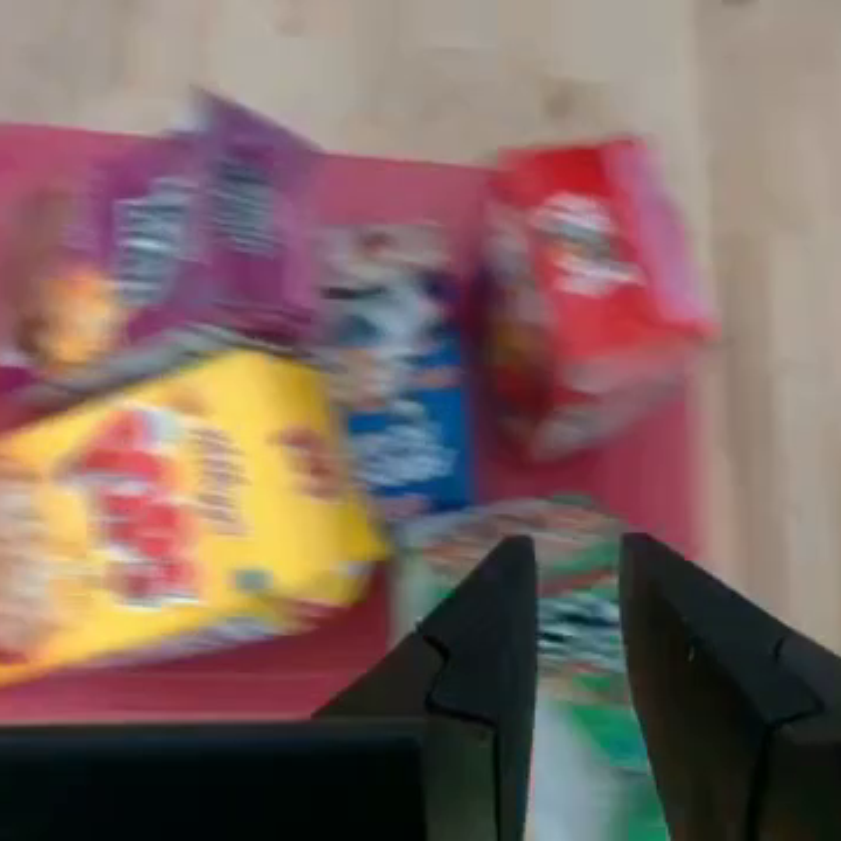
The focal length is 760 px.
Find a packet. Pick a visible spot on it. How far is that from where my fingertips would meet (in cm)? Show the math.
Where the fingertips would meet: at (574, 561), depth ≈ 11.0 cm
Packet: at (162, 533), depth ≈ 21.5 cm
Ahead = object depth − fingertip depth = 21.5 − 11.0 = 10.5 cm
Right of the fingertips ≈ -10.8 cm
Down from the fingertips ≈ 1.1 cm
Straight-line distance = √(ahead² + right² + down²) = √(10.5² + (-10.8)² + 1.1²) = 15.1 cm
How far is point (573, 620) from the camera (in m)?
0.196
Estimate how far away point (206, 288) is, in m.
0.206
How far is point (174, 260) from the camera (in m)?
0.216
